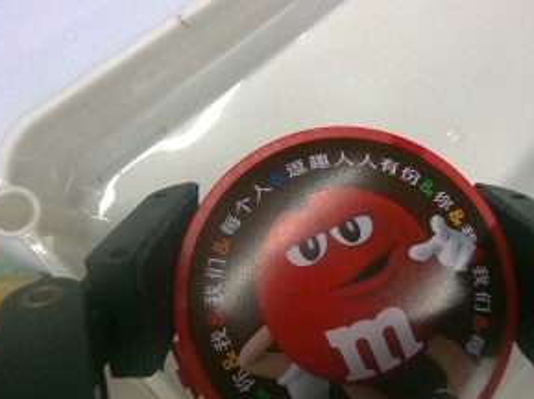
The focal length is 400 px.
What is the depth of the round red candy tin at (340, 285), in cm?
8.3
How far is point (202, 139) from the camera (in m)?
0.17
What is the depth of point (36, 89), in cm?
16.8
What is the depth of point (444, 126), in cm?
19.2
